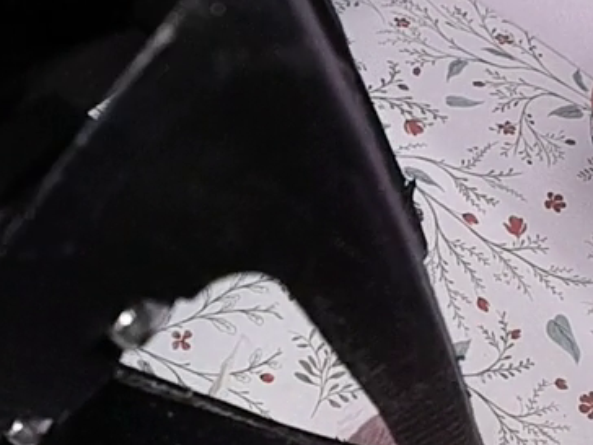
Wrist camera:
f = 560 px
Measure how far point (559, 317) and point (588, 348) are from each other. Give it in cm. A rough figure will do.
3
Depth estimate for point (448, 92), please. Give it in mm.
426
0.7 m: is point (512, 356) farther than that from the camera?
Nope
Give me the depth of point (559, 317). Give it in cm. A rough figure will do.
32
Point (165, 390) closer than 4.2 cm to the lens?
Nope
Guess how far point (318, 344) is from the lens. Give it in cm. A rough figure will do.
32
